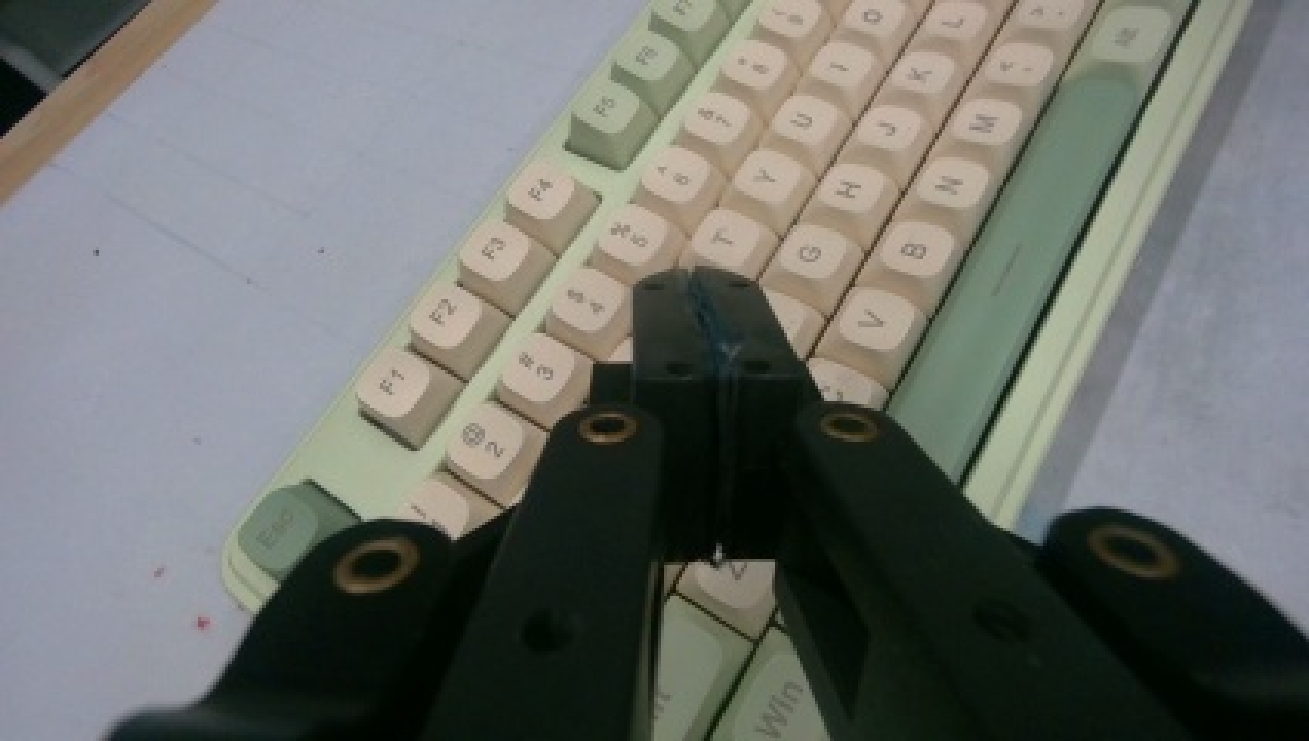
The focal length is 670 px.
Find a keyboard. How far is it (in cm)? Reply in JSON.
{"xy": [903, 155], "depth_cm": 15.2}
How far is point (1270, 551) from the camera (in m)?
0.128
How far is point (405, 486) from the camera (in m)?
0.147
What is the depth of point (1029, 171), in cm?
14.4
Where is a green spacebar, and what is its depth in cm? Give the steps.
Location: (970, 350)
Opposite edges: (978, 244), (1055, 283)
Apparent size = √((1055 - 978)² + (283 - 244)²) = 86 px
Physical size ≈ 1.7 cm
Depth = focal length × physical size / apparent size = 670 × 1.7 / 86 = 13.2 cm
